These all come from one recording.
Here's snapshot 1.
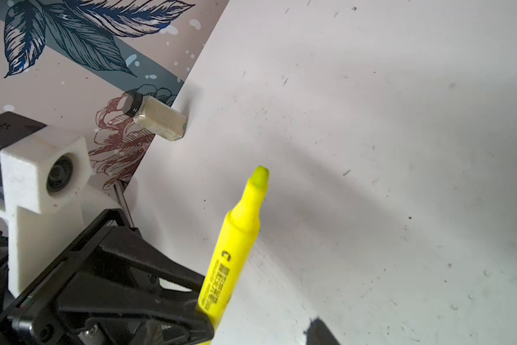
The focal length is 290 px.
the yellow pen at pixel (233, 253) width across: 0.6 in.
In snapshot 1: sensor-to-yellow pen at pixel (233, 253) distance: 4.9 in.
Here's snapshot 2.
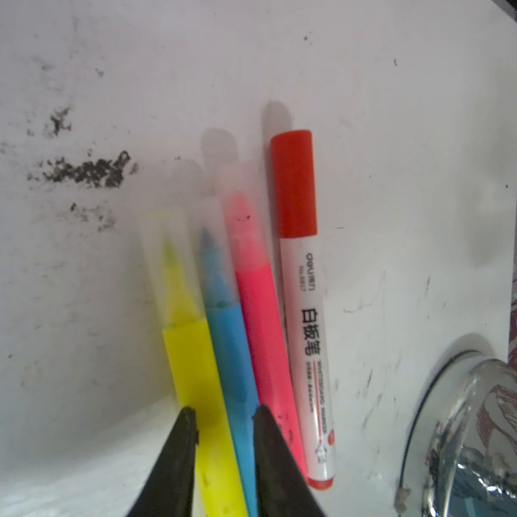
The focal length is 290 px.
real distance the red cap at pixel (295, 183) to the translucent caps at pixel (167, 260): 2.2 in.
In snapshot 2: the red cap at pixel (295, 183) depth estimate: 4.4 in.
